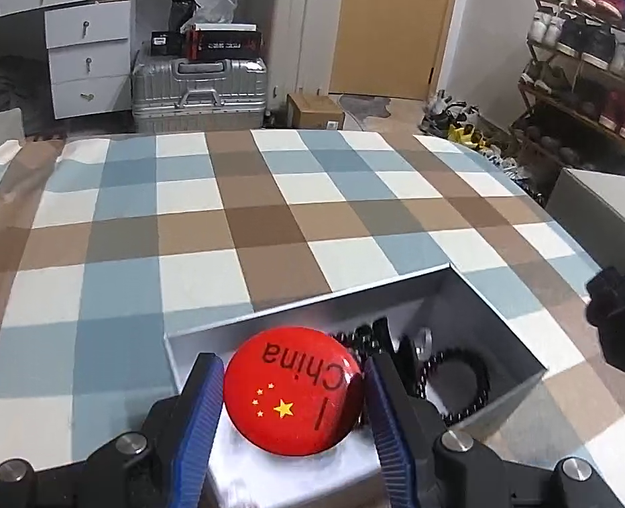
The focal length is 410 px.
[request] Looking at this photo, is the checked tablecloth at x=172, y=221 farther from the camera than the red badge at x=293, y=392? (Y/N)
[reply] Y
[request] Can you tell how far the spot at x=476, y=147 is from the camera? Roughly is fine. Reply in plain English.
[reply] The spot at x=476, y=147 sits 1.61 meters from the camera.
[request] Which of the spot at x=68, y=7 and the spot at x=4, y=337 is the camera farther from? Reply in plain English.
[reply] Between the spot at x=68, y=7 and the spot at x=4, y=337, the one lying at greater depth is the spot at x=68, y=7.
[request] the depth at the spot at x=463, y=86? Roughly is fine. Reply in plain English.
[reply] The camera depth at the spot at x=463, y=86 is 2.25 meters.
